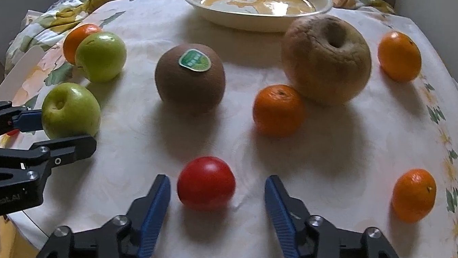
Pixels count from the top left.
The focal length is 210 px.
If this photo were rotated 180 degrees, would the green apple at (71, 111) end up right of centre?

yes

After trading the spots of the red fruit at (207, 182) and the green apple, which way would the red fruit at (207, 182) have moved in the picture, left or right?

left

